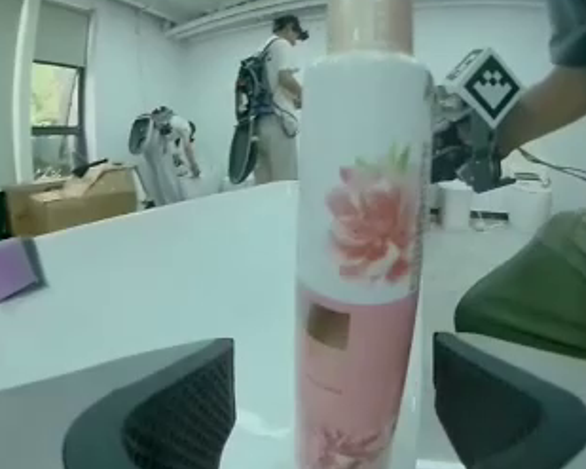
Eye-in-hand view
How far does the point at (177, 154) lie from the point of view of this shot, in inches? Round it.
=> about 128 in
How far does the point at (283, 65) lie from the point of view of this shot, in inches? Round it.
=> about 65 in
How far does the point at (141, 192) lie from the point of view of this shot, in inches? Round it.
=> about 90 in
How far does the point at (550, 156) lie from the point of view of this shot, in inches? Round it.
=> about 93 in
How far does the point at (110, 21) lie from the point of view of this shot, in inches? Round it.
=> about 111 in
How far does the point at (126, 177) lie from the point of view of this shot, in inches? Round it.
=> about 86 in
